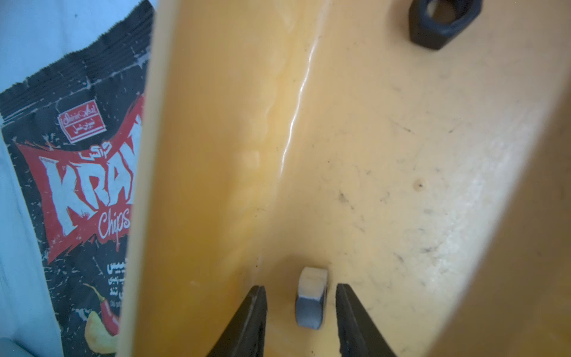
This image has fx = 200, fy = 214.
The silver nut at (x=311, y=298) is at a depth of 9.3 cm.
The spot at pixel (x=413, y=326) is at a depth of 9.9 cm.
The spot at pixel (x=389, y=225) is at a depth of 9.5 cm.
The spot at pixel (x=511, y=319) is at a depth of 8.9 cm.
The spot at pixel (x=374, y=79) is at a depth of 8.9 cm.
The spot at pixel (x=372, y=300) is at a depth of 10.1 cm.
